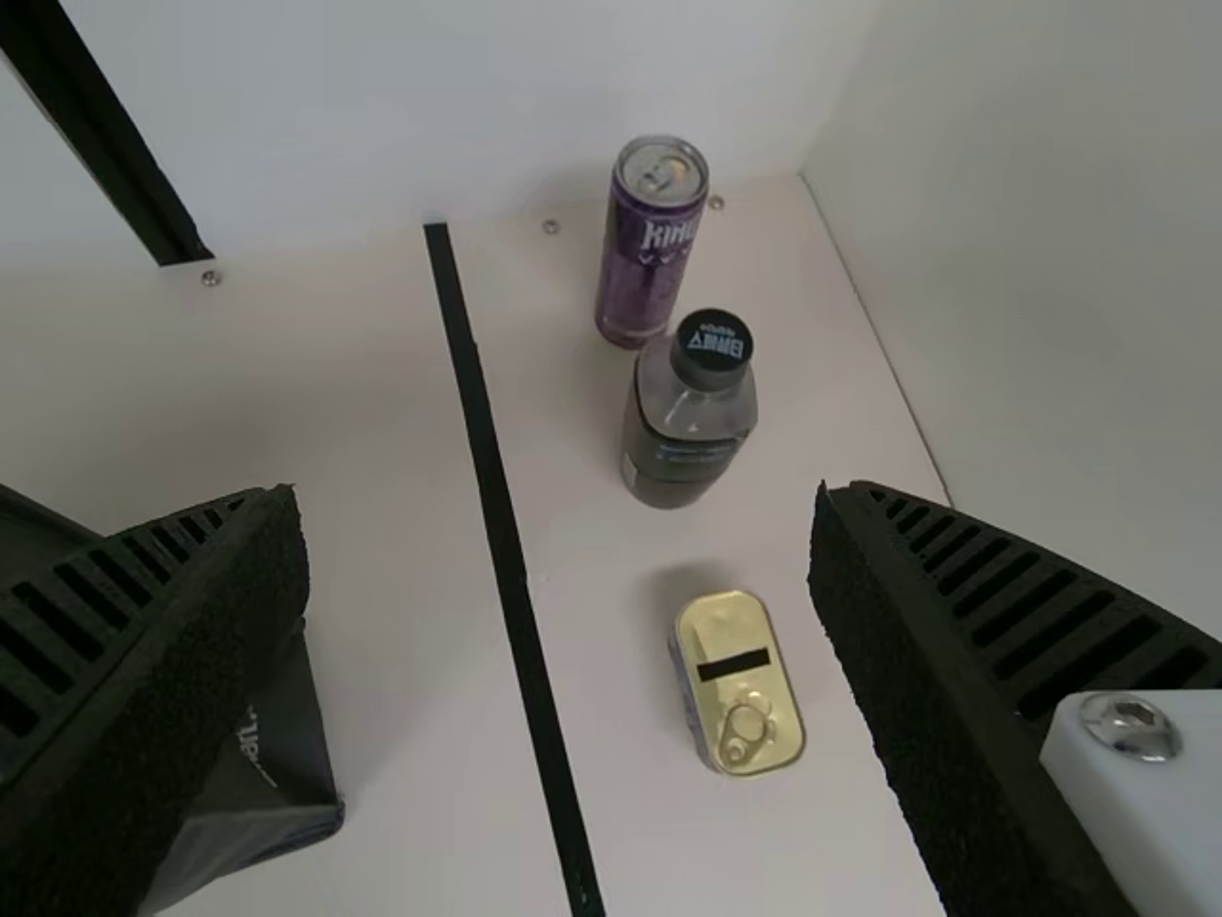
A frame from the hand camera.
Does the purple can measure wider than 0.04 m across? Write 1 for yes and 0 for no.
1
How broad is the black cap?
Approximately 0.038 m.
please estimate depth for the black cap
Approximately 0.368 m.
